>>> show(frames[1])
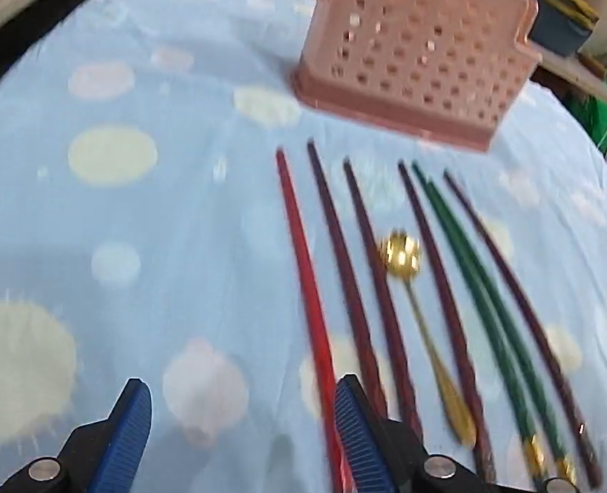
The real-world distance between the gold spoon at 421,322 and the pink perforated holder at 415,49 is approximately 19.1cm.
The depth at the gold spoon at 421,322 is 21.7cm.
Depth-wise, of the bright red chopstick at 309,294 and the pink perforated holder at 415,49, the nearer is the bright red chopstick.
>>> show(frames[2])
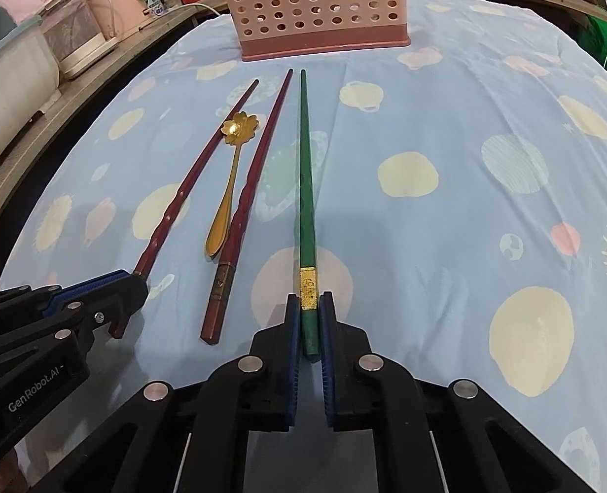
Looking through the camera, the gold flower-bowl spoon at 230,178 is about 18.7cm away.
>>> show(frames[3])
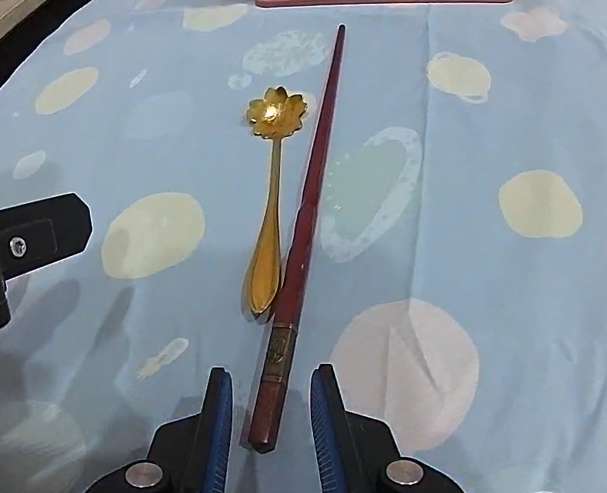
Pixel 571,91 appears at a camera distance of 20.1cm.
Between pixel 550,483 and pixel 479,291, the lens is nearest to pixel 550,483.
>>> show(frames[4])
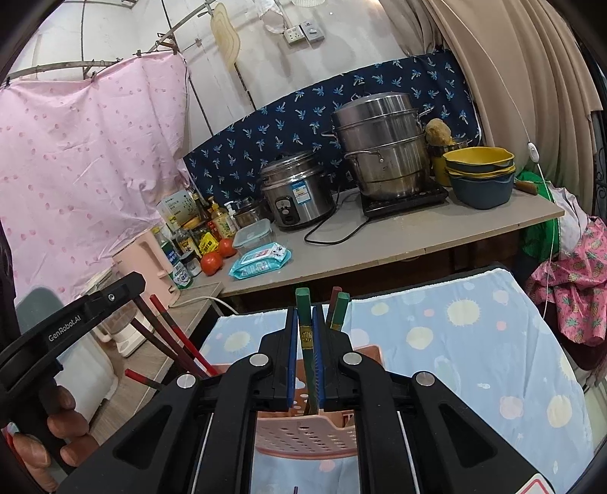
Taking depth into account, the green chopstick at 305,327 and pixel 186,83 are 145.8cm apart.
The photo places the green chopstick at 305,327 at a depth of 11.6cm.
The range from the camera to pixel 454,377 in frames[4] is 24.2cm.
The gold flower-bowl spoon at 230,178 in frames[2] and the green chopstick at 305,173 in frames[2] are 5.0cm apart.
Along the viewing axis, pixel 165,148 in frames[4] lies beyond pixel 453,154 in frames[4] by 31.8cm.
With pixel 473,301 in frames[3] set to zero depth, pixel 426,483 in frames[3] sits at -7.4cm.
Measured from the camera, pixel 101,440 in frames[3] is 13.8cm away.
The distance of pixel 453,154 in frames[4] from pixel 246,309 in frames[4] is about 82.3cm.
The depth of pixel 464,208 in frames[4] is 56.9cm.
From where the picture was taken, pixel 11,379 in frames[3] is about 15.7cm away.
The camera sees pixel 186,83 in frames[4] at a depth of 93.1cm.
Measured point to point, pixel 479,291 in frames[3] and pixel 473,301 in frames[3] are 0.4cm apart.
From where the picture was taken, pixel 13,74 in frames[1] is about 25.9cm away.
